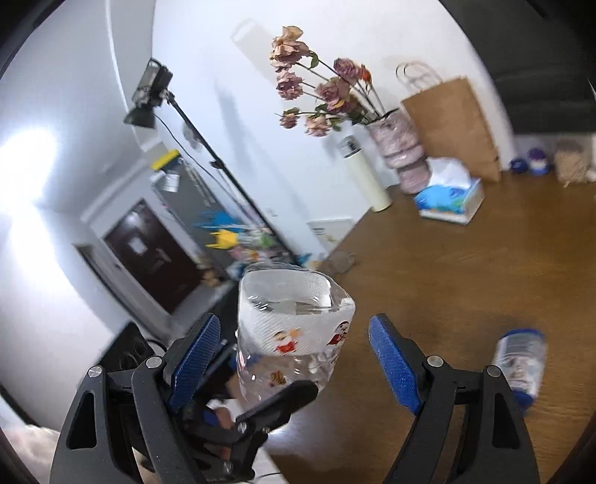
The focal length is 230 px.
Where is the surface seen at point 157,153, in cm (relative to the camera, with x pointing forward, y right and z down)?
(260.9, -196.5, -141.5)

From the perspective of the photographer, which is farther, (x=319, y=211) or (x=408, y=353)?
(x=319, y=211)

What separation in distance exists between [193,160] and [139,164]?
195.3 centimetres

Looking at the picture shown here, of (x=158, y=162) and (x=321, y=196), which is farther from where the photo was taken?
(x=158, y=162)

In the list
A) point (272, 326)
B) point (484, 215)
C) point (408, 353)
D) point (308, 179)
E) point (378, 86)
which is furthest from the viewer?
point (308, 179)

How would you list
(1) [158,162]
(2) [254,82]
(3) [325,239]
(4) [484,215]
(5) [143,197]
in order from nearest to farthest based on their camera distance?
1. (4) [484,215]
2. (2) [254,82]
3. (3) [325,239]
4. (1) [158,162]
5. (5) [143,197]

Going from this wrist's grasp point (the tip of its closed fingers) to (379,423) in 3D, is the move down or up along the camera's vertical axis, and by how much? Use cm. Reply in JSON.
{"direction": "down", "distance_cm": 17.6}

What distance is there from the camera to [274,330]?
108 millimetres

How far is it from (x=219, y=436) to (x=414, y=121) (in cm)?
73.0

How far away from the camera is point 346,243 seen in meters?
0.634

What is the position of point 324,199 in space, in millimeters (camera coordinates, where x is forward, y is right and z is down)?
(1199, 155, -284)

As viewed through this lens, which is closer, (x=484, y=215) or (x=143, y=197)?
(x=484, y=215)

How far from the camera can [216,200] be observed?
8.764 feet

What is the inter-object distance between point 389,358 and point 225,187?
2337 mm

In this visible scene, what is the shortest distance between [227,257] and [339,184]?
2098 mm

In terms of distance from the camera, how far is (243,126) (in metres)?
1.190

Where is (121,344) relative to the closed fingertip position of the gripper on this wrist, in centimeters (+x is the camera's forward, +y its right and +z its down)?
(0.4, -14.1, 3.8)

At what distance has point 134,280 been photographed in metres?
3.366

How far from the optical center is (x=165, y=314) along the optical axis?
3577mm

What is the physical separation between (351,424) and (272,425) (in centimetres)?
19.5

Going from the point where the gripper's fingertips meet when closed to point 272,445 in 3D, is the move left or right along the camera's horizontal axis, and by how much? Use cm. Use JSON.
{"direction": "left", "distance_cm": 3.5}

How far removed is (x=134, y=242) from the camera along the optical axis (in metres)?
3.376

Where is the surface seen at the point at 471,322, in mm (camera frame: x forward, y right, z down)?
(235, 241, 97)

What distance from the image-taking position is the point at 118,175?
3.002 meters

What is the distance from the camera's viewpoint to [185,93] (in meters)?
1.285

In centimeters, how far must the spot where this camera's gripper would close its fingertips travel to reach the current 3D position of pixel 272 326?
2.5

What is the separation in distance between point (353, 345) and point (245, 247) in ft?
6.478
